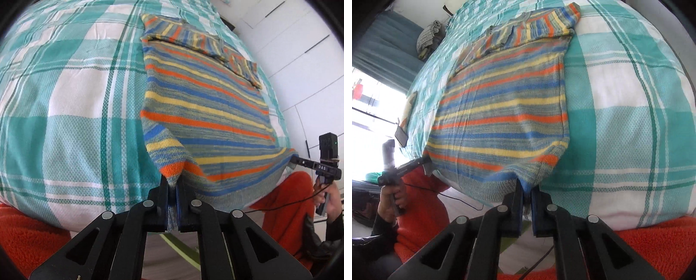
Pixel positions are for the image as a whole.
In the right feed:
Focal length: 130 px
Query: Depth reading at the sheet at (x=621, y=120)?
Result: ~0.122 m.
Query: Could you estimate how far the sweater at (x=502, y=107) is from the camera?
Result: ~0.208 m.
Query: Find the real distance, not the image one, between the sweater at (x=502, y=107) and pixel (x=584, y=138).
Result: ~0.136 m.
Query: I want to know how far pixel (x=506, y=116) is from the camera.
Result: ~0.200 m.
